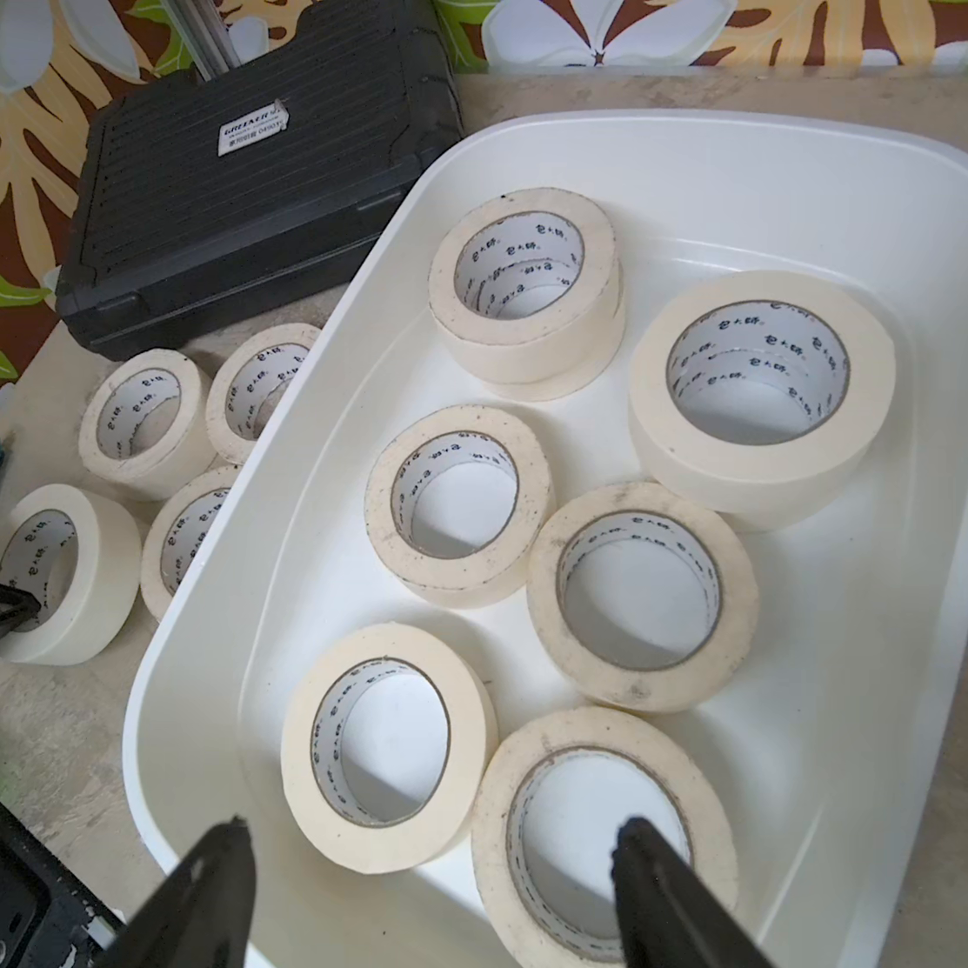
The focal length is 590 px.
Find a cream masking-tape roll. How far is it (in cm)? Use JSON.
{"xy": [587, 770], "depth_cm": 30.9}
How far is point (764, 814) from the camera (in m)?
0.28
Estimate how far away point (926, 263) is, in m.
0.31
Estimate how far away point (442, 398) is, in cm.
42.5
